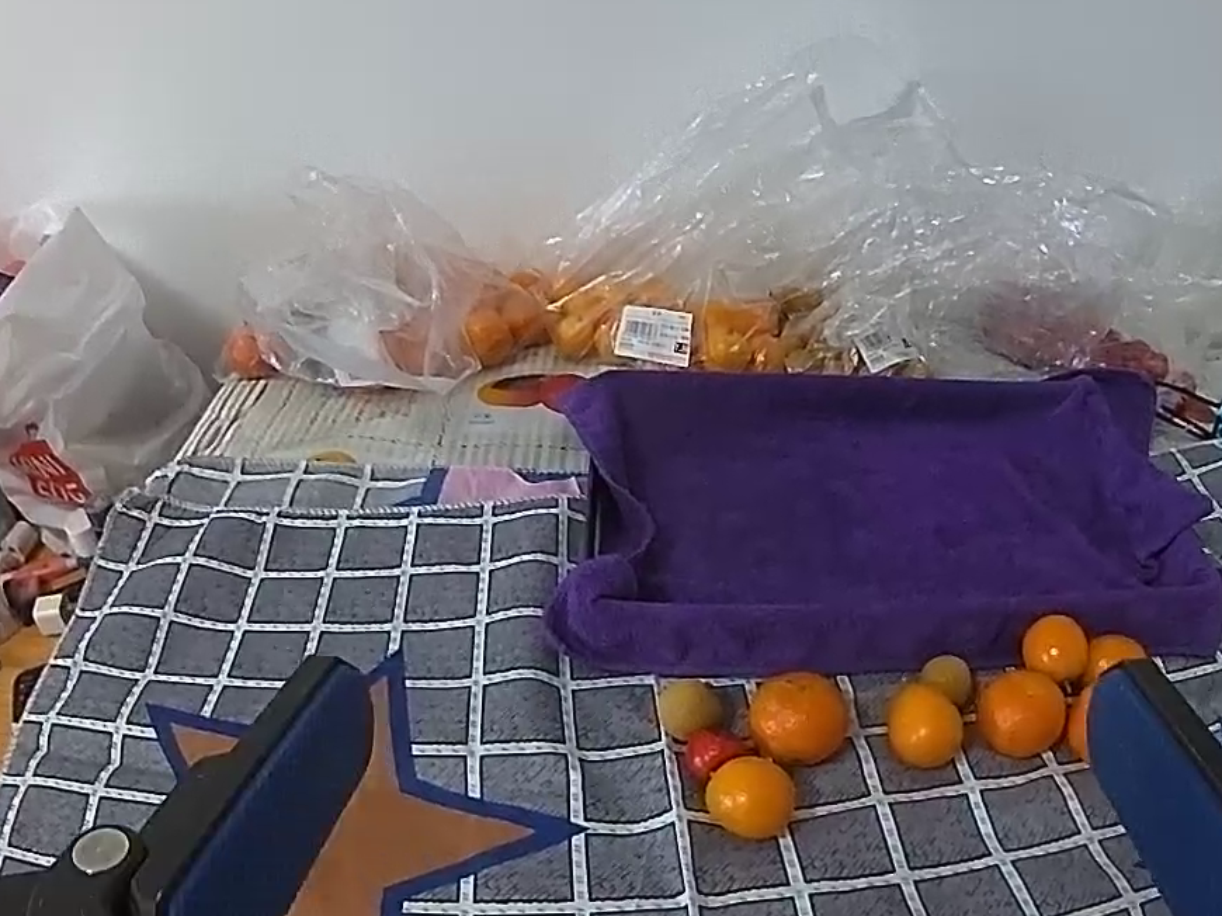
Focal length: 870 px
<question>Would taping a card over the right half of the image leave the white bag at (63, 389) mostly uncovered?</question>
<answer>yes</answer>
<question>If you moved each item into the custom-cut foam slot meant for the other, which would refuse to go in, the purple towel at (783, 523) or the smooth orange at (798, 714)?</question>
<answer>the purple towel</answer>
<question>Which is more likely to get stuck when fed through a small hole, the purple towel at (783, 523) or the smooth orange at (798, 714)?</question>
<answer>the purple towel</answer>
